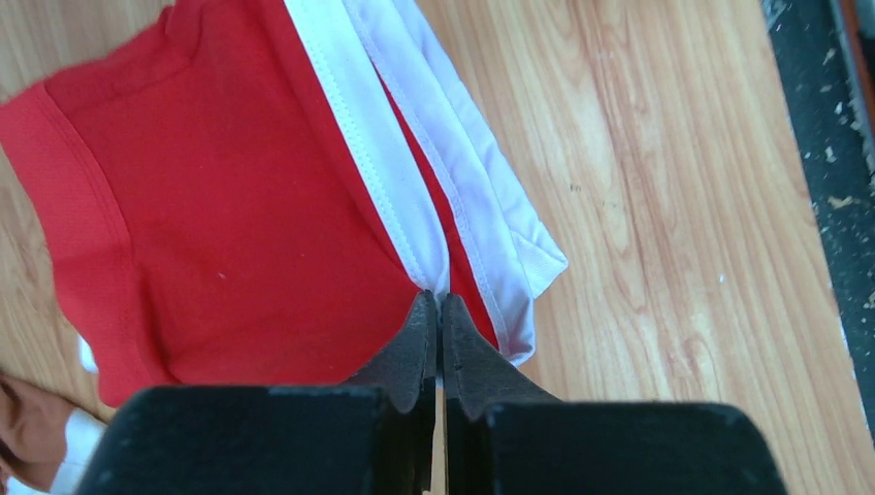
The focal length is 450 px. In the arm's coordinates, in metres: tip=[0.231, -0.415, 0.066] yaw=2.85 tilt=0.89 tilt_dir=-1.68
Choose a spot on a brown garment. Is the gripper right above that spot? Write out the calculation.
Brown garment: pixel (34, 411)
Where the gripper would land: (465, 289)
Gap right in the picture ≈ -0.225 m
Gap up in the picture ≈ -0.072 m
Picture right, in the arm's axes = (cos(yaw), sin(yaw)) = (cos(2.85), sin(2.85)) = (-0.958, 0.287)
Picture up, in the arm's axes = (-sin(yaw), cos(yaw)) = (-0.287, -0.958)
Move = gap right × picture right + gap up × picture up = -0.225 × (-0.958, 0.287) + (-0.072) × (-0.287, -0.958) = (0.236, 0.004) m
Target = tip + move = (0.231, -0.415) + (0.236, 0.004) = (0.467, -0.411) m
Distance to move = √(0.236² + 0.004²) = 0.236 m
Lined up (within 0.02 m)? 0.236 ≥ 0.02, so no
